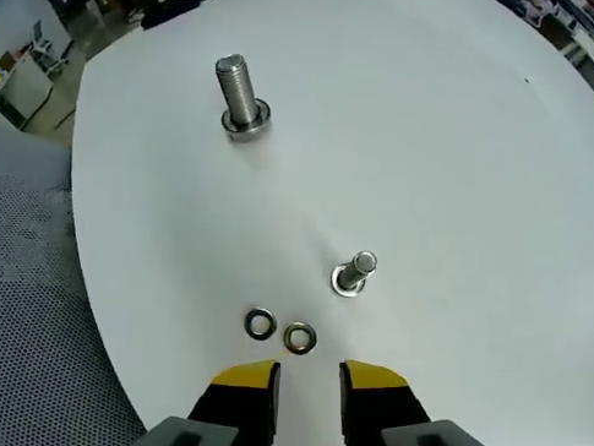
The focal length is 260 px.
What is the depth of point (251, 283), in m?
0.16
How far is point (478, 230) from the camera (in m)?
0.16
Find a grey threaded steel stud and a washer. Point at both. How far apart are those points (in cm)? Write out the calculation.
Grey threaded steel stud: at (248, 114), depth ~ 16.1 cm
Washer: at (256, 311), depth ~ 15.1 cm
Offset in the image plane ~ 13.2 cm
Depth offset = 16.1 - 15.1 = 1.0 cm
Distance = sqrt(offset in the image plane**2 + depth offset**2) = sqrt(13.2**2 + 1.0**2) = 13.2 cm
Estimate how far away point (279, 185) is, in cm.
17.3
